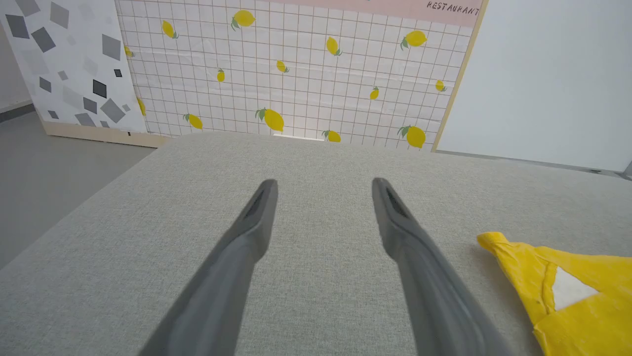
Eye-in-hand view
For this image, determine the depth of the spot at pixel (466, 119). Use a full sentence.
The range from the camera to the spot at pixel (466, 119) is 1092mm.
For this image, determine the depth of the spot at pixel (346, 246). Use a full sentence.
The range from the camera to the spot at pixel (346, 246) is 257mm.
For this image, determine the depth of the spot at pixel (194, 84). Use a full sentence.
The range from the camera to the spot at pixel (194, 84) is 935mm.
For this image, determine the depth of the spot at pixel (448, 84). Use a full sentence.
The range from the camera to the spot at pixel (448, 84) is 863mm.
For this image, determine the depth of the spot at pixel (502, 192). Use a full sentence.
The range from the camera to the spot at pixel (502, 192) is 369mm.
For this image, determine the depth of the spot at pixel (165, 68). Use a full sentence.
The range from the camera to the spot at pixel (165, 68) is 910mm.
